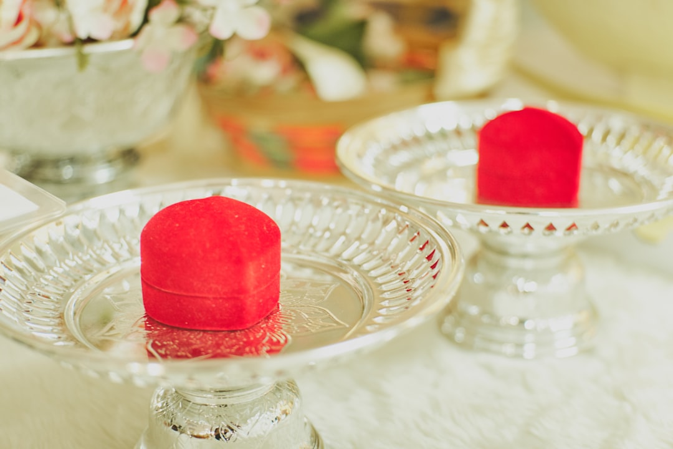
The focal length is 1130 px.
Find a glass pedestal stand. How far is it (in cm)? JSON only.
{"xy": [523, 301], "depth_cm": 55.4}
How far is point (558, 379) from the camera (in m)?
0.529
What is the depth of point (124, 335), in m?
0.449
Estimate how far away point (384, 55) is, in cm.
78.0
